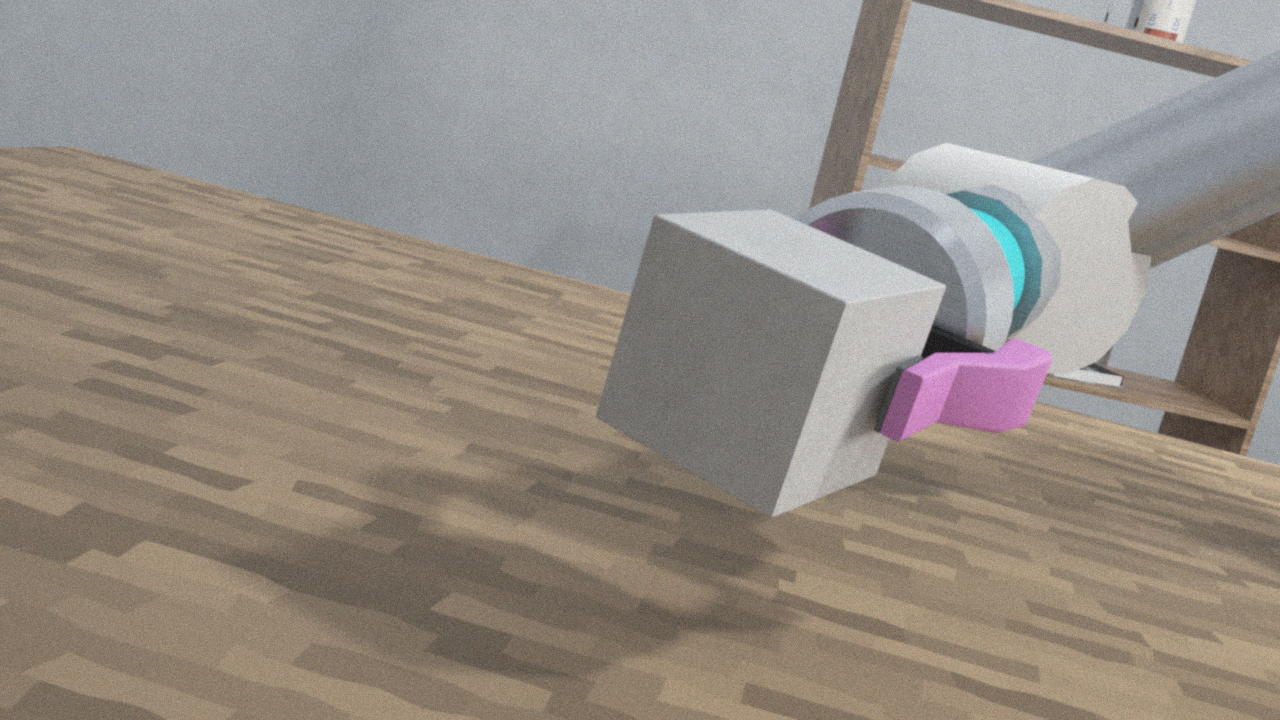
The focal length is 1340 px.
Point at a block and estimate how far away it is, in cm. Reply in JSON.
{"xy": [763, 353], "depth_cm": 32.5}
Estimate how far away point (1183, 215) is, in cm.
55.0
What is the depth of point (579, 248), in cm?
394.4
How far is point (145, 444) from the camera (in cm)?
41.8
